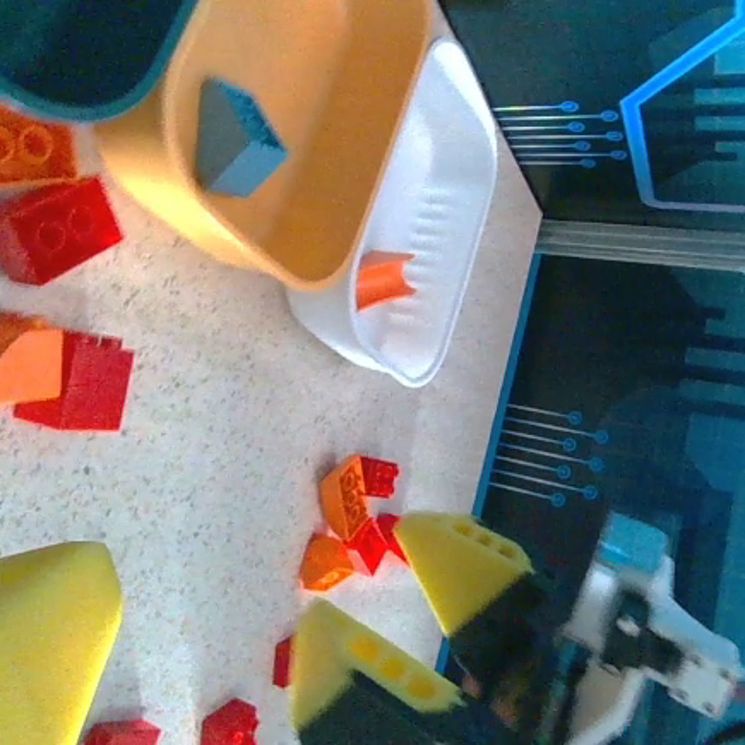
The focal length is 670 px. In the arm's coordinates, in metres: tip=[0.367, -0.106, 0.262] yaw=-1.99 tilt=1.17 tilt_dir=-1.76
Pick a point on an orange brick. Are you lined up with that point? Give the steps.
Orange brick: at (384, 280)
Where the gripper would land if lowered straight down: left of the picture
Error right in the picture ≈ 0.373 m
Error up in the picture ≈ -0.035 m
Picture right, in the arm's axes = (cos(yaw), sin(yaw)) = (cos(-1.99), sin(-1.99)) = (-0.407, -0.913)
Picture up, in the arm's axes = (-sin(yaw), cos(yaw)) = (0.913, -0.407)
Move = error right · picture right + error up · picture up = 0.373 · (-0.407, -0.913) + (-0.035) · (0.913, -0.407) = (-0.184, -0.326) m
Target = tip + move = (0.367, -0.106) + (-0.184, -0.326) = (0.183, -0.432) m
Length of the move = √((-0.184)² + (-0.326)²) = 0.374 m
Lined up (within 0.02 m)? 0.374 ≥ 0.02, so no
